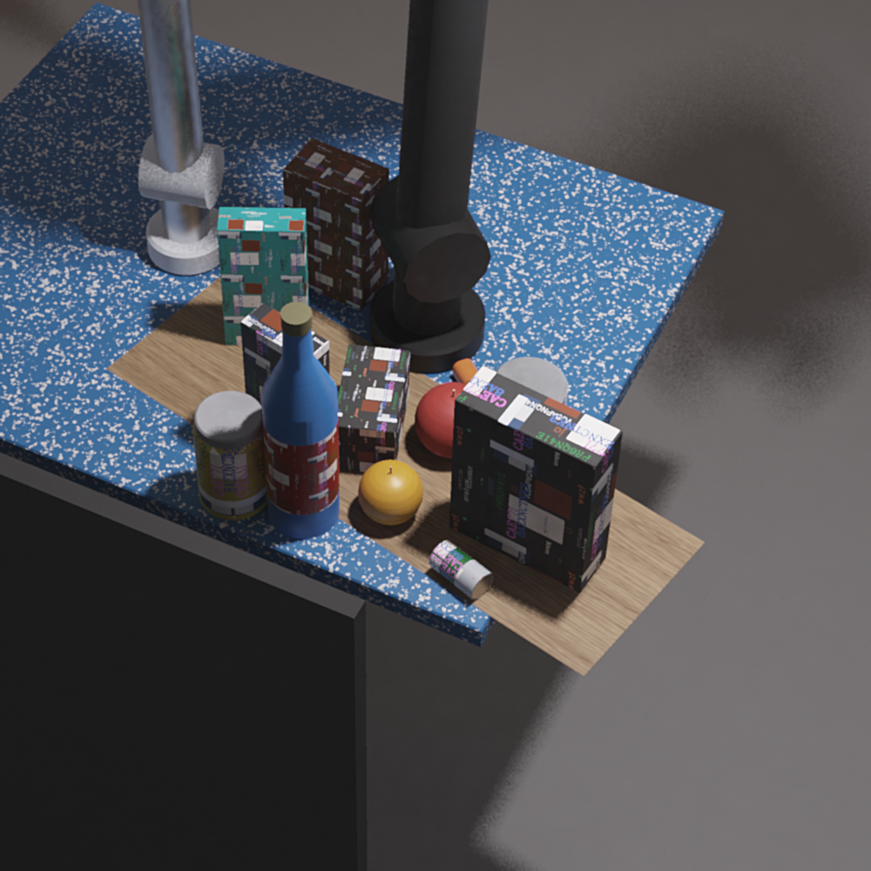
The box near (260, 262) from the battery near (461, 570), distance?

0.42 m

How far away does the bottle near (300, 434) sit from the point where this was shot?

2.11 m

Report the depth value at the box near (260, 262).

2.32 m

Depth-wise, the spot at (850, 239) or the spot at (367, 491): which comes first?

the spot at (367, 491)

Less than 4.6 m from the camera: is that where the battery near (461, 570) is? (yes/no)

yes

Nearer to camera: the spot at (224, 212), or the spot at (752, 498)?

the spot at (224, 212)

